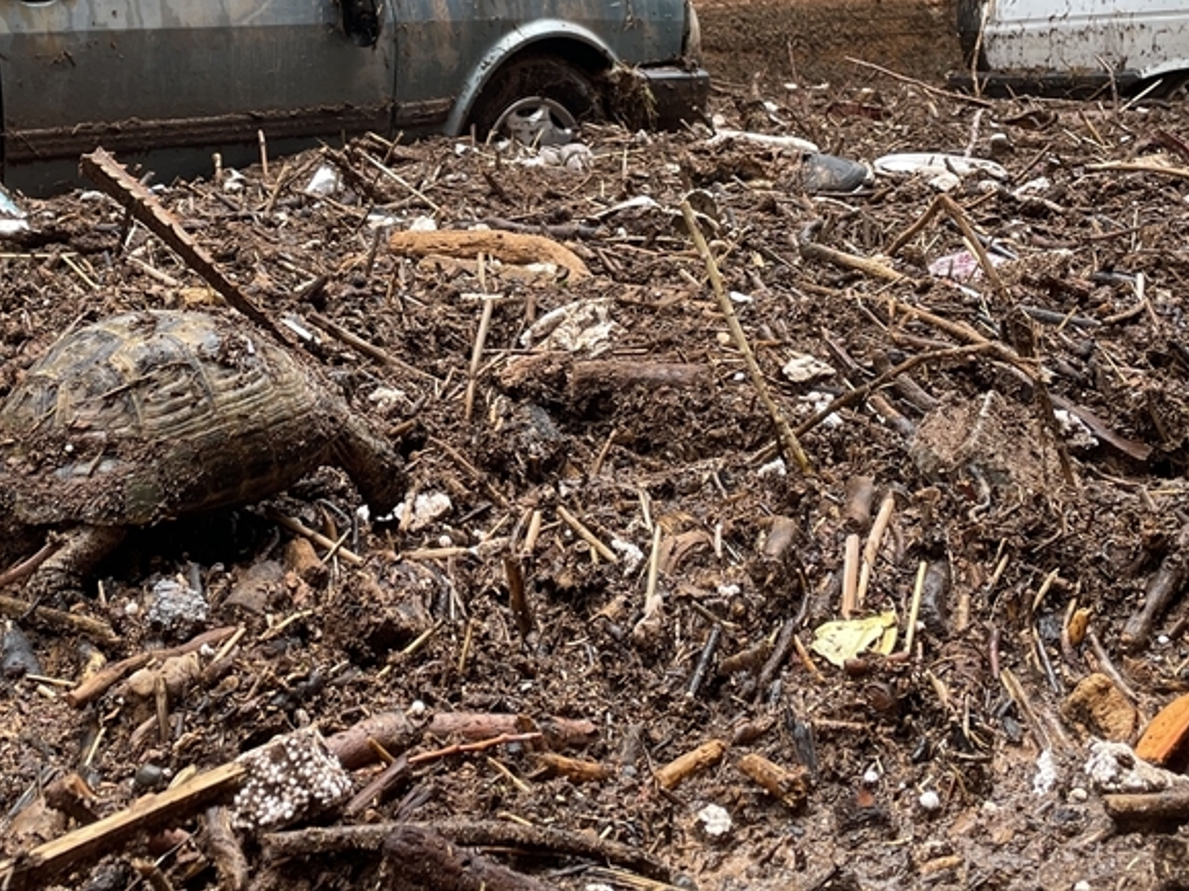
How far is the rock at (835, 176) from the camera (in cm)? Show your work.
Opposite edges: (800, 172), (870, 176)
True size: about 20.8 cm
Size in the image = sqrt((870 - 800)^2 + (176 - 172)^2) = 70 px
Focal length: about 1790 px
Distance from the camera = focal length * true size / size in the image = 1790 * 20.8 / 70 = 531.9 cm
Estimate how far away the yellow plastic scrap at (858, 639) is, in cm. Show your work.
Opposite edges: (810, 648), (898, 635)
True size: about 12.8 cm
Size in the image = sqrt((898 - 810)^2 + (648 - 635)^2) = 89 px
Distance from the camera = focal length * true size / size in the image = 1790 * 12.8 / 89 = 257.4 cm
